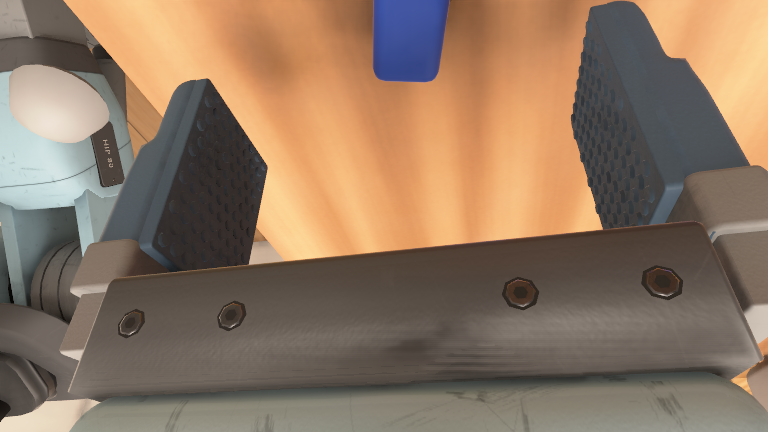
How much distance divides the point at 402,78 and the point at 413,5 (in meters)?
0.023

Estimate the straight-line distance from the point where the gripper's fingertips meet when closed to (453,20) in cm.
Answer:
3.8

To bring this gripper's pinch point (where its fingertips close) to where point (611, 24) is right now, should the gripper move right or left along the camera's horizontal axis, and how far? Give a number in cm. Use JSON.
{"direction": "right", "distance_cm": 4.5}

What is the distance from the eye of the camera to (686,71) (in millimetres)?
86

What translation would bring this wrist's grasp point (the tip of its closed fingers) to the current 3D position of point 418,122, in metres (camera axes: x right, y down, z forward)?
(0.010, -0.005, 0.052)

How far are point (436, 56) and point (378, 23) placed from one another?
0.063 feet

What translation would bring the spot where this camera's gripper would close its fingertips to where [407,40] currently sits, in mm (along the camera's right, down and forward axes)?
(2, -16, -3)

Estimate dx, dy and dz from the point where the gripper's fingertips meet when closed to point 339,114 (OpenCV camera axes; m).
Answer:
(-0.021, -0.007, 0.049)

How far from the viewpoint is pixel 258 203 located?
14.1cm

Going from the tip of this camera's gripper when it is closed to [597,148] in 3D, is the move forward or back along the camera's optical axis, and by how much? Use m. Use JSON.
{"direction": "back", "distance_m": 0.020}

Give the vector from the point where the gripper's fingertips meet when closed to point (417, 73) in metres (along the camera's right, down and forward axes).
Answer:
(0.006, -0.009, 0.006)

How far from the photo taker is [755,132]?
182 millimetres

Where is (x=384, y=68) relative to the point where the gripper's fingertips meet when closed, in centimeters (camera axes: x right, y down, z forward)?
(-0.4, -1.1, 0.5)

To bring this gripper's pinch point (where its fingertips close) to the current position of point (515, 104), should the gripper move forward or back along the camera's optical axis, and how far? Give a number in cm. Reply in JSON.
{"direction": "forward", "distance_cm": 4.4}

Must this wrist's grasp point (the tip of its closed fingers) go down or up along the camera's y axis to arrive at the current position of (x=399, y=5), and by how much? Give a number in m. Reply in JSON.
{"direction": "up", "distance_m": 0.021}

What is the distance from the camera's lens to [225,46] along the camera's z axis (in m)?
0.152

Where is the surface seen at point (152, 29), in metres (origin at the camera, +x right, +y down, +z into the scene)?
(-0.075, -0.060, 0.147)

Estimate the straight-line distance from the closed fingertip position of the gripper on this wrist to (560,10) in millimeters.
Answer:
60

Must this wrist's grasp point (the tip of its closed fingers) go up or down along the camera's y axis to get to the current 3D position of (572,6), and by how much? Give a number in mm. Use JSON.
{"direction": "up", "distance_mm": 32}

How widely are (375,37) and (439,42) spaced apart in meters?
0.018
